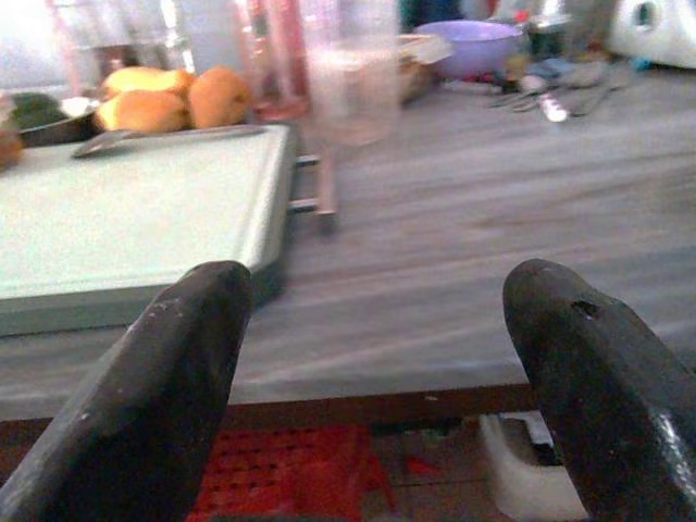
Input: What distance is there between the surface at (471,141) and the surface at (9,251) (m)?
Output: 0.365
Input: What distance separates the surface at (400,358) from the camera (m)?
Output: 0.197
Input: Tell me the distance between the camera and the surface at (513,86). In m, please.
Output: 0.550
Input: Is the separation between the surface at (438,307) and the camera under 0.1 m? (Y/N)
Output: N.
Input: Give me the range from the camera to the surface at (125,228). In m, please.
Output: 0.275
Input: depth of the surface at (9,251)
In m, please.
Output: 0.261
